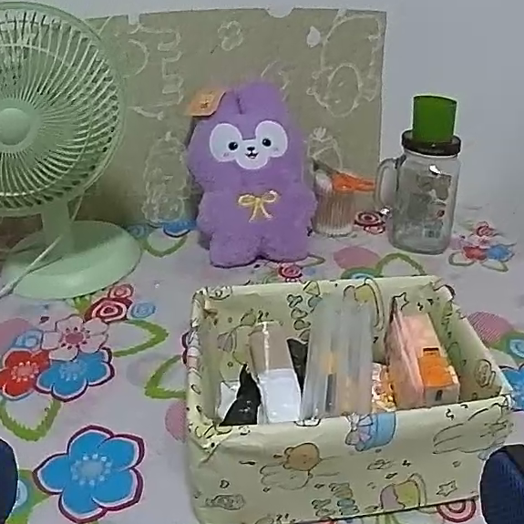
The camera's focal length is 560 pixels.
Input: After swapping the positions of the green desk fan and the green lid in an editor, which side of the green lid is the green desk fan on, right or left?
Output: Right
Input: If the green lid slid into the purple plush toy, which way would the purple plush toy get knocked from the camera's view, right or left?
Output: Left
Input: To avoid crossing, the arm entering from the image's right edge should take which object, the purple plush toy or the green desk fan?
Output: The purple plush toy
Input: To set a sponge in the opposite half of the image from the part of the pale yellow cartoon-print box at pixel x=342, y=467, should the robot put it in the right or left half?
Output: Left
